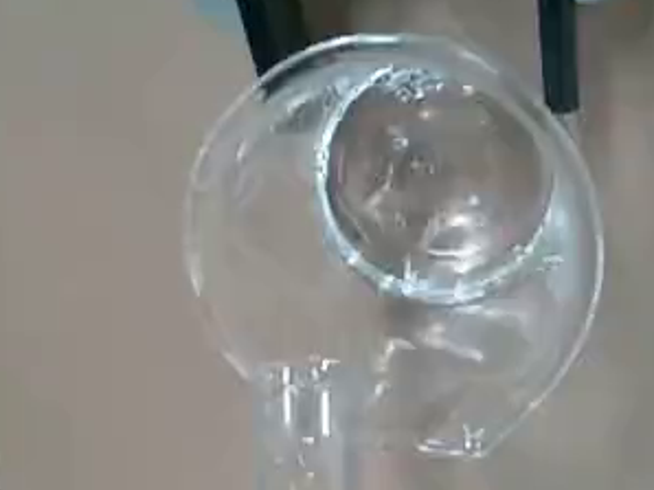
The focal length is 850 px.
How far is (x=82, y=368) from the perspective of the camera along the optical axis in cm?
28.7

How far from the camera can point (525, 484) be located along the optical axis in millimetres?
261

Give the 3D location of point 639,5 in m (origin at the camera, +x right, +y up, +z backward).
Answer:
(0.081, 0.061, -0.221)

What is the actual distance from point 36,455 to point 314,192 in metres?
0.181

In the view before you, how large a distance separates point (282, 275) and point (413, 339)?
0.034 m

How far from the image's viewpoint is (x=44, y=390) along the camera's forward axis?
292 millimetres

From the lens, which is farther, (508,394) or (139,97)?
(139,97)

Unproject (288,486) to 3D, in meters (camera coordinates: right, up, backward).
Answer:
(-0.006, -0.040, -0.140)

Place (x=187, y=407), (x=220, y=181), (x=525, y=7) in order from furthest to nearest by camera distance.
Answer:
(x=187, y=407) > (x=525, y=7) > (x=220, y=181)

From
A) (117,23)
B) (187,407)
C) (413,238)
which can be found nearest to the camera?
(413,238)

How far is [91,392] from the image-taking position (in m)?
0.288

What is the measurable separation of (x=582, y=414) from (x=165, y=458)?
0.456 ft

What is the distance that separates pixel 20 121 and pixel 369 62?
0.497 ft

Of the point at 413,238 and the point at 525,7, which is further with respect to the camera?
the point at 525,7

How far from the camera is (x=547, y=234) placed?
196mm

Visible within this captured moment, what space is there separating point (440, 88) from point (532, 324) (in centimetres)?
5.9

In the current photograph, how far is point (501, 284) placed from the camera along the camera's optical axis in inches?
7.62

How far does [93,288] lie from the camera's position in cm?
27.8

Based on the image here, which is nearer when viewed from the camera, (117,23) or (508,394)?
(508,394)

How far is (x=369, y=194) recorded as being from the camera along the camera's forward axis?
7.38 inches

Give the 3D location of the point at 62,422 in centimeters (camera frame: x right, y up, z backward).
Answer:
(-9.1, -6.2, -29.4)

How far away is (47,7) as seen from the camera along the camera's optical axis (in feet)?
0.847

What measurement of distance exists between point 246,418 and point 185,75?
0.359 feet
